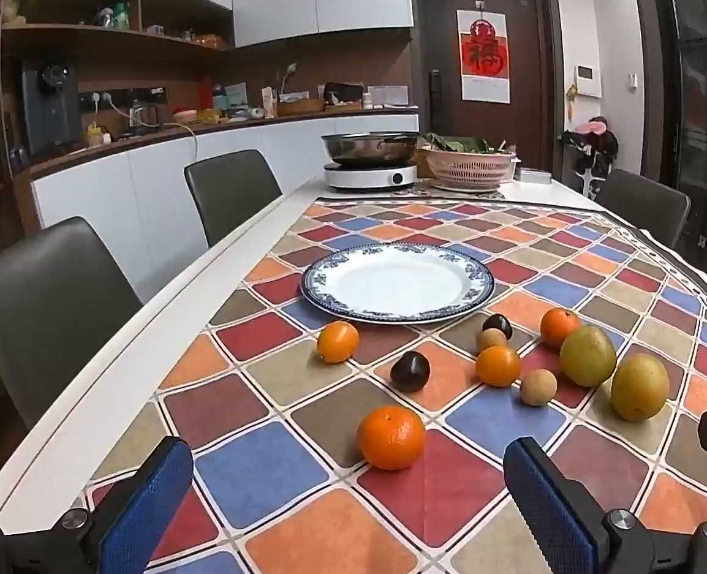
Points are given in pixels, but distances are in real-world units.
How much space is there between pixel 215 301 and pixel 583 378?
390 mm

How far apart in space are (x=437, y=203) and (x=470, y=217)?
0.13 metres

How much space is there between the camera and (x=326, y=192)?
3.188 ft

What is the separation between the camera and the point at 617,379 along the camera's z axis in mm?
216

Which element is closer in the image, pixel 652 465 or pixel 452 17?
pixel 652 465

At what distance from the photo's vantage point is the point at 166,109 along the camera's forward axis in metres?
1.59

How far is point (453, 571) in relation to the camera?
141 mm

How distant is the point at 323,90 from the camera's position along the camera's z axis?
7.009 ft

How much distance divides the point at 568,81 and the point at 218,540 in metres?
2.71

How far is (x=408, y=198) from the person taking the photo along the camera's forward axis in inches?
33.56

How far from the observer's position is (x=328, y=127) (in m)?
1.99

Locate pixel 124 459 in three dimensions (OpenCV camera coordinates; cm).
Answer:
(-15.9, 11.4, 20.4)

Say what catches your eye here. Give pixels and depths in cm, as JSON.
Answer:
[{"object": "tan fruit", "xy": [492, 339], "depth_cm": 28.7}, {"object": "dark plum", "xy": [409, 370], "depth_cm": 26.1}]

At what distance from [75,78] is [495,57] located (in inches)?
93.13

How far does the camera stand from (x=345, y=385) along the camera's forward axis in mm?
281

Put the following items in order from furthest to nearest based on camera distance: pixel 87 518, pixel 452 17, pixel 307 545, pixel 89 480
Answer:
pixel 452 17 → pixel 89 480 → pixel 307 545 → pixel 87 518

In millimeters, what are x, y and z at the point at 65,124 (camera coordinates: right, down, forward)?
(-1037, -639, 990)

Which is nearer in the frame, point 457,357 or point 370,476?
point 370,476
